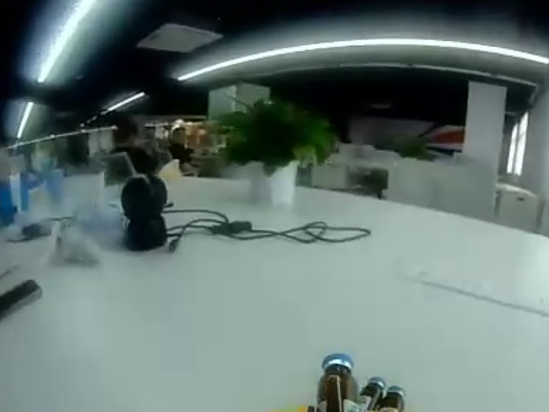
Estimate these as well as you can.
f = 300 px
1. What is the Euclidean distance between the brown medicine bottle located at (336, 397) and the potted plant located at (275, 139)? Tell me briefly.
Somewhere around 0.751 m.
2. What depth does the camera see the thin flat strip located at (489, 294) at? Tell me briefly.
Around 0.335 m.
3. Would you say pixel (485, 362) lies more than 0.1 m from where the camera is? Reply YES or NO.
YES
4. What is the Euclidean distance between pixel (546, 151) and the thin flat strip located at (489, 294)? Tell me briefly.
~4.436 m
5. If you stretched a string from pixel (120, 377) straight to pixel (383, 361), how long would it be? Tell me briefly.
Straight line: 0.248 m.
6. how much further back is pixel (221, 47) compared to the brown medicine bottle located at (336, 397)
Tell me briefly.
4.333 m more distance.
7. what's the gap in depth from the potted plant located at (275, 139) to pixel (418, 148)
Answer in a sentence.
It's 3.950 m deeper.
